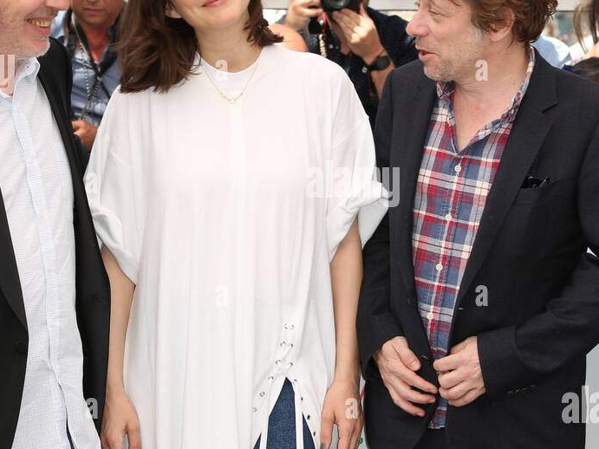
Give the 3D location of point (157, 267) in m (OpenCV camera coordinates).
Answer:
(-0.30, 0.09, 2.67)

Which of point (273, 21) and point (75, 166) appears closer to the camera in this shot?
point (75, 166)

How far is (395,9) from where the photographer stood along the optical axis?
6181mm

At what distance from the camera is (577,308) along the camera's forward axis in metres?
2.46

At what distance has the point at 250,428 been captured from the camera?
264cm

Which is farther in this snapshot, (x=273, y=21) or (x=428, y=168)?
(x=273, y=21)

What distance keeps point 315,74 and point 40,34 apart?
1.97 ft

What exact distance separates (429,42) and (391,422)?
31.2 inches

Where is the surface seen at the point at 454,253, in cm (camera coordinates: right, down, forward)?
(32, 6, 256)

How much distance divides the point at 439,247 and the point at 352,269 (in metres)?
0.26

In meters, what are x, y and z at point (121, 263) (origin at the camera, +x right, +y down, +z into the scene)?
(-0.38, 0.08, 2.69)

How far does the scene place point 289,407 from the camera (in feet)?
8.73

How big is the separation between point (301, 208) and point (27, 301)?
0.59 metres

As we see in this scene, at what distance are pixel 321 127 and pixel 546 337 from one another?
67 cm

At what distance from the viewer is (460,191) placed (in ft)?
8.41

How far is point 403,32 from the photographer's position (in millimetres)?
4044

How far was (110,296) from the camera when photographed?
2646mm

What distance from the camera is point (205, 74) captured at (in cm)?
275

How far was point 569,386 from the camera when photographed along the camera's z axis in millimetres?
2590

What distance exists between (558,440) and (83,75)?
2.29m
